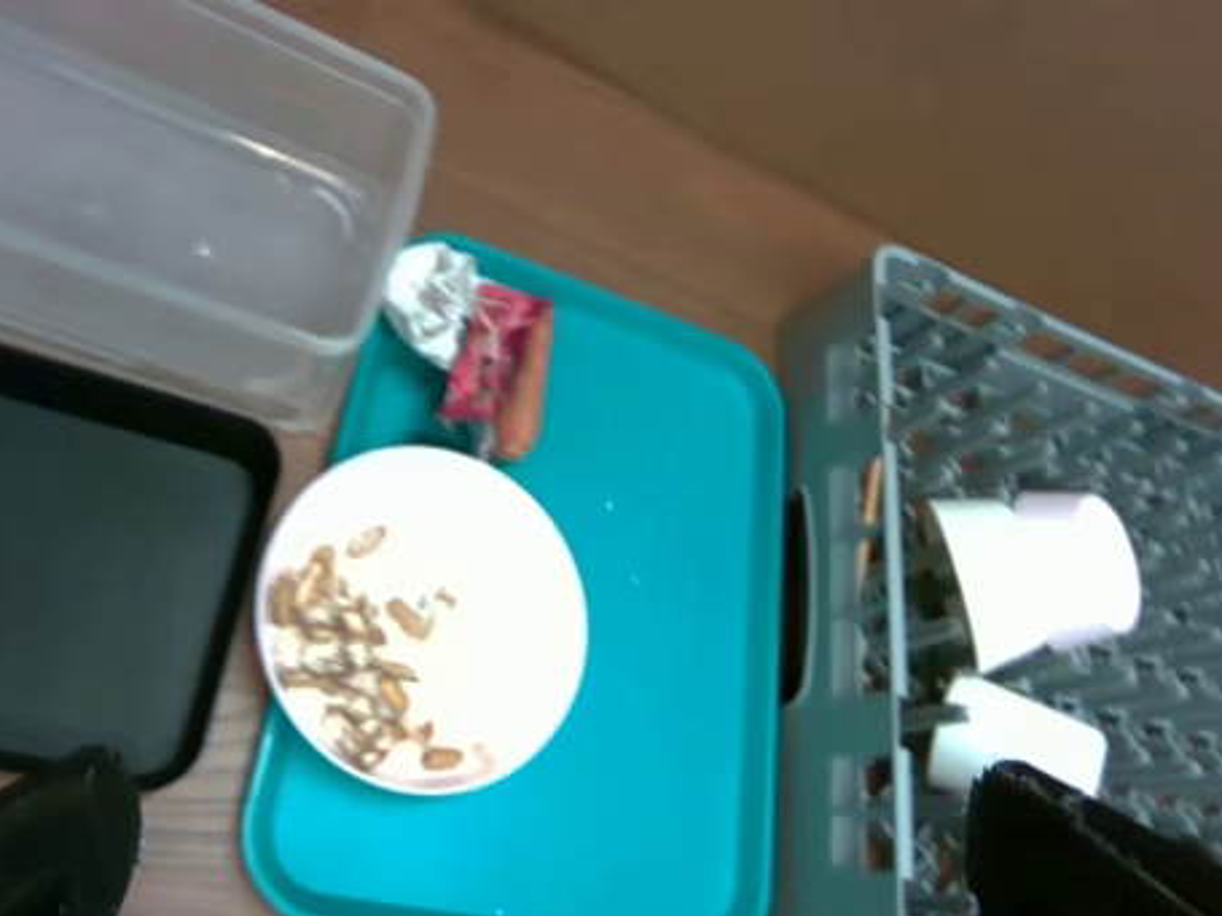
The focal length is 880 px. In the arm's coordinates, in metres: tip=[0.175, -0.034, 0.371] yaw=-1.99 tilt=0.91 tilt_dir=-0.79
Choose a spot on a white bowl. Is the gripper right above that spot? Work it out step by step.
White bowl: pixel (474, 546)
Going straight down, the gripper lands at: (210, 813)
Offset right in the picture ≈ 0.121 m
Offset up in the picture ≈ 0.147 m
Picture right, in the arm's axes = (cos(yaw), sin(yaw)) = (cos(-1.99), sin(-1.99)) = (-0.407, -0.913)
Picture up, in the arm's axes = (-sin(yaw), cos(yaw)) = (0.913, -0.407)
Move = offset right · picture right + offset up · picture up = 0.121 · (-0.407, -0.913) + 0.147 · (0.913, -0.407) = (0.085, -0.170) m
Goal = tip + move = (0.175, -0.034) + (0.085, -0.170) = (0.260, -0.204) m
Distance to move = √(0.085² + (-0.170)²) = 0.190 m
Lined up (within 0.02 m)? 0.190 ≥ 0.02, so no
